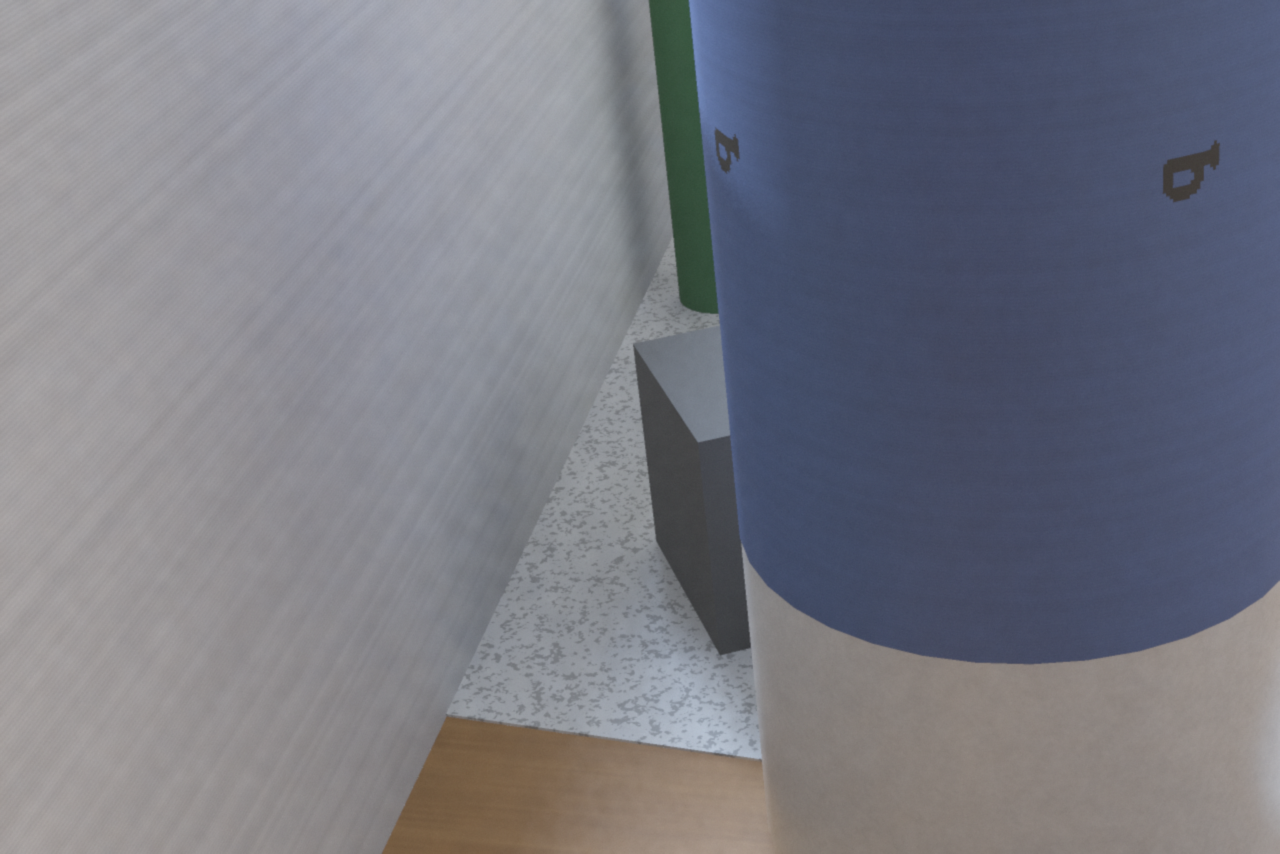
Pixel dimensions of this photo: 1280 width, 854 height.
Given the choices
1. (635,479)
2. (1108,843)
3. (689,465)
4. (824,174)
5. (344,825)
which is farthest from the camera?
(635,479)

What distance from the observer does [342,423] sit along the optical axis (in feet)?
0.729

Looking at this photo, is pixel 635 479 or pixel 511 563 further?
pixel 635 479

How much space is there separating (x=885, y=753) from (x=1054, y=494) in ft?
0.118

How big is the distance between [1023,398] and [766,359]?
0.087 feet

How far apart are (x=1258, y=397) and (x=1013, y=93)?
4.1cm

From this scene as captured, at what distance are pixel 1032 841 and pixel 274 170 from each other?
0.104m

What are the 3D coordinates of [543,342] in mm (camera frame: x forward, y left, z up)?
(304, 15, 13)

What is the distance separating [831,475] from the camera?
0.610 ft

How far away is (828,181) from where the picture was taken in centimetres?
17.1

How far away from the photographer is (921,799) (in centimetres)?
19.8

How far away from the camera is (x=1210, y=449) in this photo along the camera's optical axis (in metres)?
0.179

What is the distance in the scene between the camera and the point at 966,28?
0.520 ft

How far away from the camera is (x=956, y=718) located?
191 mm

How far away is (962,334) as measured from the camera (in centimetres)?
17.1

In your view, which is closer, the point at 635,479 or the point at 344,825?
the point at 344,825

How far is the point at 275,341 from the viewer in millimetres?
204

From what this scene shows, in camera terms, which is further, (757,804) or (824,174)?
(757,804)

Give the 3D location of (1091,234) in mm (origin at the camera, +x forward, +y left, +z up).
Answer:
(166, -38, 16)

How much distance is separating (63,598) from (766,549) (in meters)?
0.072

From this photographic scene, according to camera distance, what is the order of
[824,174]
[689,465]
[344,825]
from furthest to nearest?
[689,465] > [344,825] > [824,174]

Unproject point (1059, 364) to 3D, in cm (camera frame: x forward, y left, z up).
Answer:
(17.1, -3.7, 0.5)

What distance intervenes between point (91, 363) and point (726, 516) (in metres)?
0.107
